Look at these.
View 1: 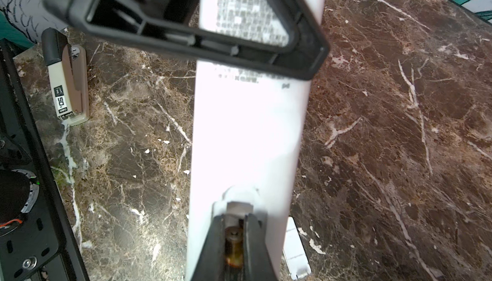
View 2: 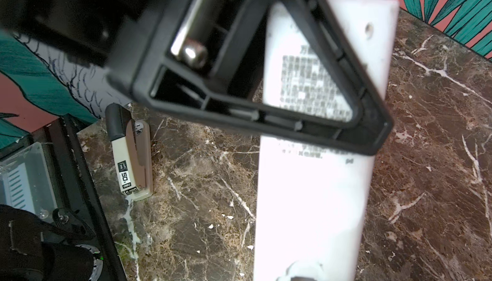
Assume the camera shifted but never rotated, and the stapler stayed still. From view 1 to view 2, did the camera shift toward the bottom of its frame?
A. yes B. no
B. no
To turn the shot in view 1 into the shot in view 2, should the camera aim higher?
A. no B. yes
B. yes
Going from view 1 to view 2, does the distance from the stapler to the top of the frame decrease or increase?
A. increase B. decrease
A. increase
